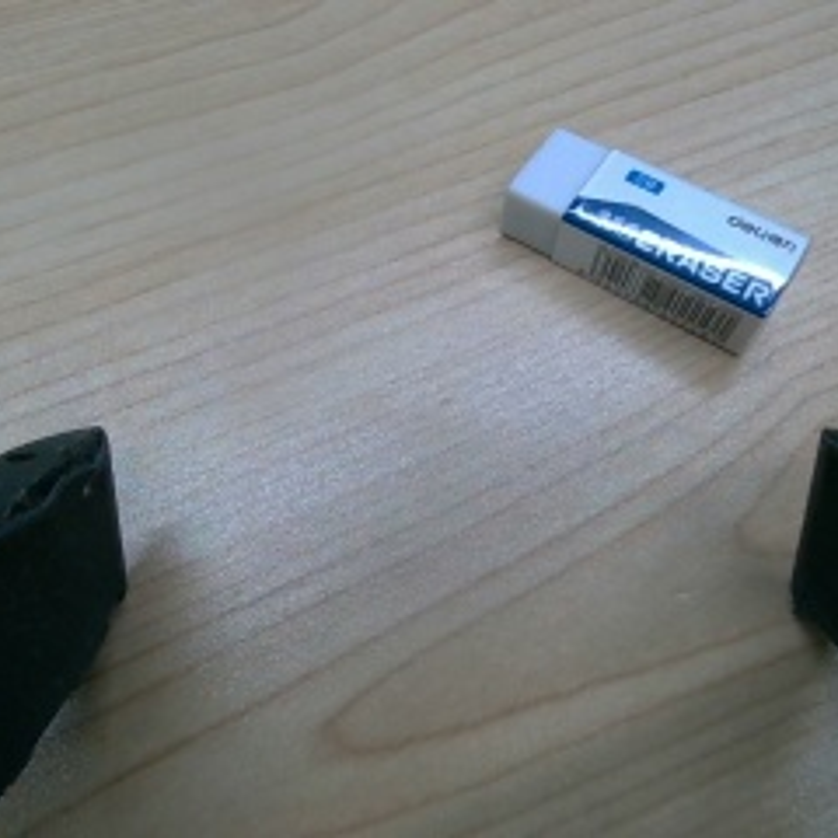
Input: The white eraser at pixel (665, 242) width (cm)?
Output: about 2.0cm
Input: Estimate the actual length of the white eraser at pixel (665, 242). Report lengths in cm.
Output: about 4.2cm
